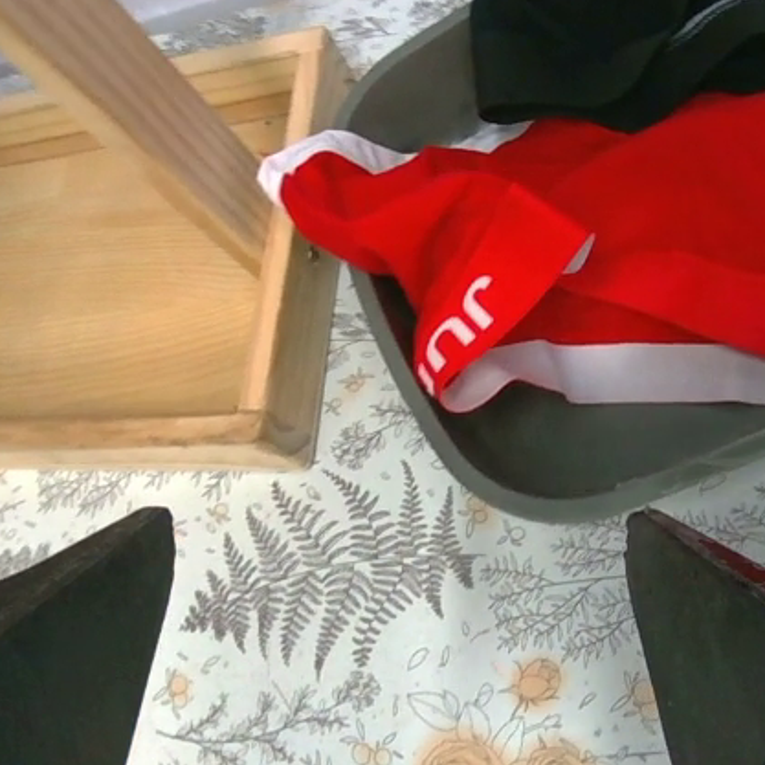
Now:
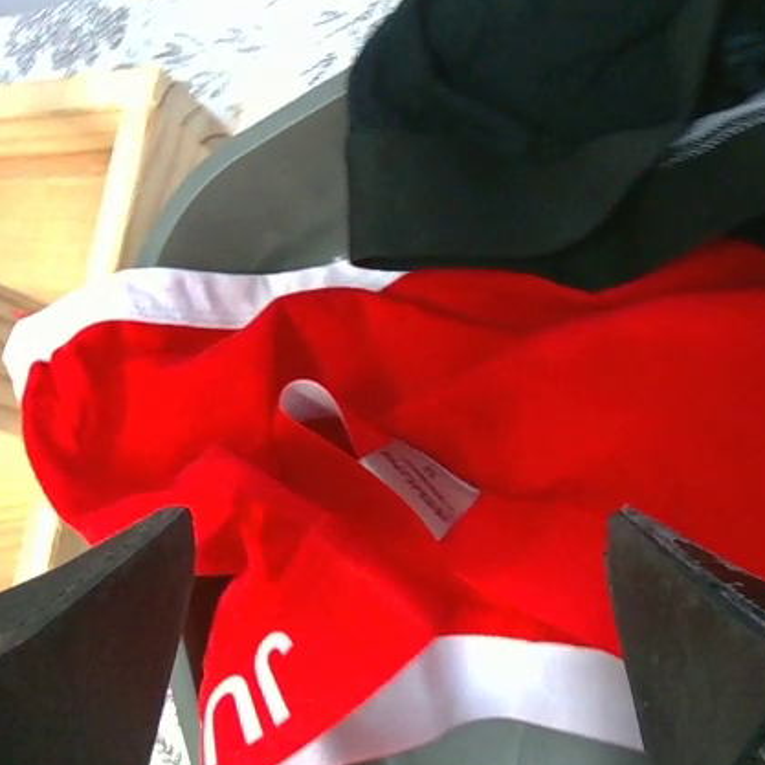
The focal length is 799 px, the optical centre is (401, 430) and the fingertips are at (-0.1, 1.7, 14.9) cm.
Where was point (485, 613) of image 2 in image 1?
[580, 325]
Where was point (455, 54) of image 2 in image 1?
out of view
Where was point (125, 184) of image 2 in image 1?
[305, 102]
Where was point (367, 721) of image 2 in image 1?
[525, 367]
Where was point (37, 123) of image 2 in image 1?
[232, 73]
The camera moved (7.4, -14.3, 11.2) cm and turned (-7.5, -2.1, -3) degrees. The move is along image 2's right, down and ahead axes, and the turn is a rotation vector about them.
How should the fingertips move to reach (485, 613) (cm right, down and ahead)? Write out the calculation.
Match in image 1: (580, 325)
Lens distortion: small
Without the rotation = (580, 325) rotated by (7.5, 2.1, 3) degrees = (624, 225)
Disparity in y = 225 - 613 = -388 px
Pixels from centre = 225 - 430 = -205 px
Depth = (focal length * move down - pixels from centre * move ahead) / disparity = (799 * (-14.3) - (-205) * 11.2) / (-388) = (-11425.7 - (-2296)) / (-388) = -9129.7 / (-388) = 23.5 cm
Right of the camera = (x - centre x) * depth / focal length = (485 - 401) * 23.5 / 799 = 2.5 cm
Down from the camera = (y - centre y) * depth / focal length = (613 - 430) * 23.5 / 799 = 5.4 cm
From the fingertips = (right, down, depth) - fingertips = (2.5, 5.4, 23.5) - (-0.1, 1.7, 14.9) = (2.6, 3.7, 8.6) cm
Would the fingertips close on that exact spot? no
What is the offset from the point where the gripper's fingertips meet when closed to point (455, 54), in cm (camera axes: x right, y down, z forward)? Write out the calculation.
Match in image 1: out of view, so can't triangulate
Estimated depth ~ 22.9 cm
Right of the camera = (x - centre x) * depth / focal length = (455 - 401) * 22.9 / 799 = 1.5 cm
Down from the camera = (y - centre y) * depth / focal length = (54 - 430) * 22.9 / 799 = -10.8 cm
From the fingertips = (right, down, depth) - fingertips = (1.5, -10.8, 22.9) - (-0.1, 1.7, 14.9) = (1.6, -12.5, 8.0) cm
Would the fingertips close on that exact spot? no
